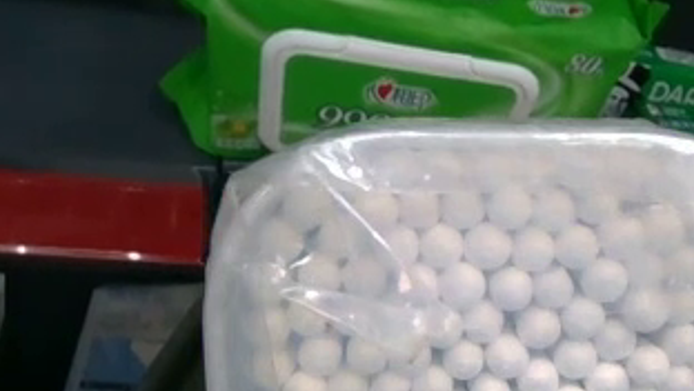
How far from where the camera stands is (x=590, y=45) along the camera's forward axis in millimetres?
307

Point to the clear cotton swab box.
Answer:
(510, 294)

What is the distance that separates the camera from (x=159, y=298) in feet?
2.448

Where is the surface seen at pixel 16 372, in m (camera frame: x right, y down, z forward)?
(-0.306, 0.167, 0.704)

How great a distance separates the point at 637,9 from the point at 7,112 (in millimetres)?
295

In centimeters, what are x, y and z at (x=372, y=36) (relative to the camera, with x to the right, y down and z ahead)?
(1.2, -6.3, 30.0)

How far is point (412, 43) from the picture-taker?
301 mm

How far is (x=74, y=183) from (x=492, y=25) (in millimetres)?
198

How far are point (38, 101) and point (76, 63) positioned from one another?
0.120 ft

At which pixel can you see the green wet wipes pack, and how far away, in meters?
[399,36], 0.300 meters

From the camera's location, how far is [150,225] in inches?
13.93

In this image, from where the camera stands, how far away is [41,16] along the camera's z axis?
0.434 m

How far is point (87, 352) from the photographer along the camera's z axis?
68.9 centimetres

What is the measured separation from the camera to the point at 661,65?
403mm

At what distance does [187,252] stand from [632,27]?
227mm

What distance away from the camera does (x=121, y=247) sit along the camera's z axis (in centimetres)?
35.4
